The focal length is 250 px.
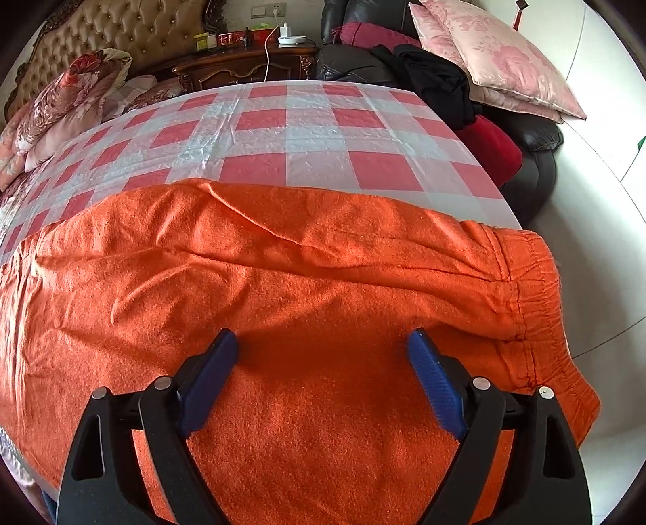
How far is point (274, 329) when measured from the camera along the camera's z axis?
0.109 m

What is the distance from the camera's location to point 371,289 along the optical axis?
4.57 inches

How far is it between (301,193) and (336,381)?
10.0cm

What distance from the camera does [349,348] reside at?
0.349 ft

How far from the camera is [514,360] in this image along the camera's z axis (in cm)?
9.9

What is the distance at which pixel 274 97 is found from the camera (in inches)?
10.83

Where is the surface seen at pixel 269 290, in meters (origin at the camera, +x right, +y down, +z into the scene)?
(-0.026, 0.011, 0.117)

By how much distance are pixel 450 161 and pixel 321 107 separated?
164 mm

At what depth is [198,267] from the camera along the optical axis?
0.390ft

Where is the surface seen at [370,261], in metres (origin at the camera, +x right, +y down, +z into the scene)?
(0.023, -0.003, 0.123)

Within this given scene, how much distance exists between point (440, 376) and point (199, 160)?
0.778ft

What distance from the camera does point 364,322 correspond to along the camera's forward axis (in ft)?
0.364

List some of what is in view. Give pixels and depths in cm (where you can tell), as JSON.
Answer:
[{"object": "nightstand", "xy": [250, 69], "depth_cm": 67.0}, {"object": "pants", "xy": [283, 282], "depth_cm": 11.8}, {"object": "dark sofa", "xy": [533, 137]}]

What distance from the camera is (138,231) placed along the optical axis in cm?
12.2

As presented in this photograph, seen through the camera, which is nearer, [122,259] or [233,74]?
[122,259]

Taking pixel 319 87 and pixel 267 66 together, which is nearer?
pixel 319 87

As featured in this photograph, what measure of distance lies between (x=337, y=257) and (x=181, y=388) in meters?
0.093

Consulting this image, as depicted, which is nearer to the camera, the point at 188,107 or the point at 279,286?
the point at 279,286
